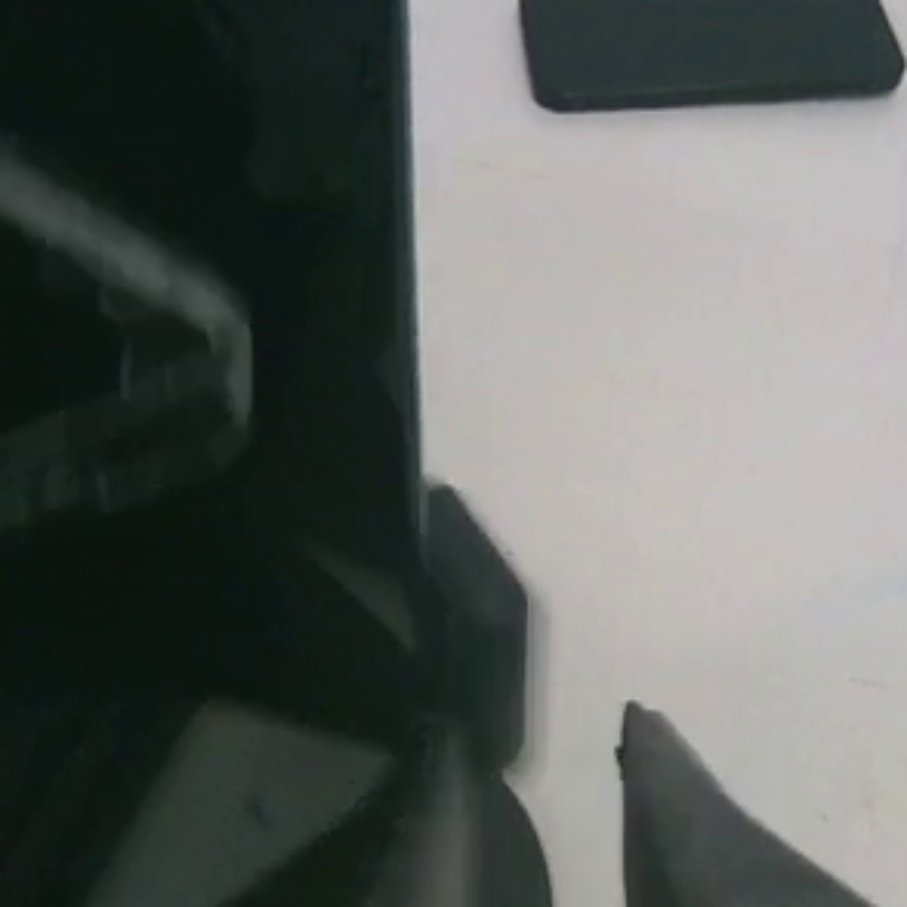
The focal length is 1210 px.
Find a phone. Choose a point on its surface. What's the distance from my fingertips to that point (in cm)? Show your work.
Where the fingertips would meet: at (544, 742), depth ≈ 14.9 cm
Phone: at (794, 35), depth ≈ 47.5 cm
Ahead = object depth - fingertip depth = 47.5 - 14.9 = 32.6 cm
Right of the fingertips ≈ 9.6 cm
Down from the fingertips ≈ -24.2 cm
Total distance = √(ahead² + right² + down²) = √(32.6² + 9.6² + (-24.2)²) = 41.7 cm
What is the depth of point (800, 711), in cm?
33.6
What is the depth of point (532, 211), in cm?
42.9
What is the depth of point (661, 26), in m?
0.475
